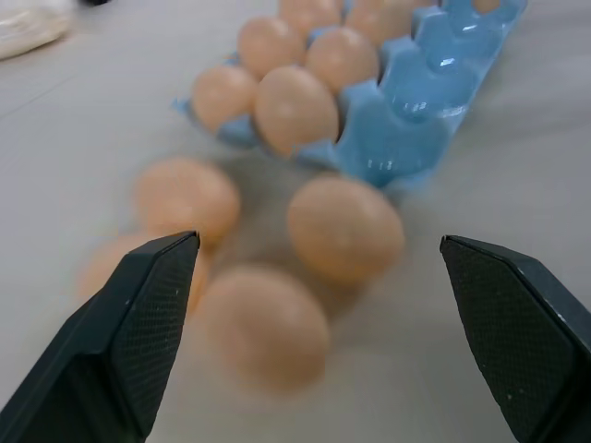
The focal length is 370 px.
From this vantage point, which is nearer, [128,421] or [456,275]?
[128,421]

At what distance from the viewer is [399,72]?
18.5 cm

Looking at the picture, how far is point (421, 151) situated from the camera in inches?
6.68

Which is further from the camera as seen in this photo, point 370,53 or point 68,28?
point 68,28

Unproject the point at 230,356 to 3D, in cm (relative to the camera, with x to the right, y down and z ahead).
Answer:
(-1.9, 3.8, 10.4)

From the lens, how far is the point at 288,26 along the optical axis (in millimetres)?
211

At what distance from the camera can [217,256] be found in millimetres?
165

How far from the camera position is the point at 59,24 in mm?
363

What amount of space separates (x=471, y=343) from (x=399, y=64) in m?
0.148

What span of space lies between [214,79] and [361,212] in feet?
0.368

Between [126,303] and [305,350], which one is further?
[305,350]

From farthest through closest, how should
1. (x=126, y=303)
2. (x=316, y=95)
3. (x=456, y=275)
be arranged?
(x=316, y=95)
(x=456, y=275)
(x=126, y=303)

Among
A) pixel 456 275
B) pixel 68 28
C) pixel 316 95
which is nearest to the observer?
pixel 456 275

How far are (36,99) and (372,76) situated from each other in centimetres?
31.0

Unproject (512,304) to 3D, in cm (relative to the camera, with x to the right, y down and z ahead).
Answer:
(4.3, 1.6, 7.1)

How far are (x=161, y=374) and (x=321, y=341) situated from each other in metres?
0.053

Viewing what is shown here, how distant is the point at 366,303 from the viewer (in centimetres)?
13.3

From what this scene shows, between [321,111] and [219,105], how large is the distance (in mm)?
54

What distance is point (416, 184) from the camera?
0.547 feet

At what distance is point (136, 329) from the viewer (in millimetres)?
64

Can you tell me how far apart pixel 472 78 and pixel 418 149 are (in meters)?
0.060

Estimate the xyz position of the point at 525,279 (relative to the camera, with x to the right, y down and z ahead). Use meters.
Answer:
(0.044, 0.011, 0.069)

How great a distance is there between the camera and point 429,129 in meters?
0.169
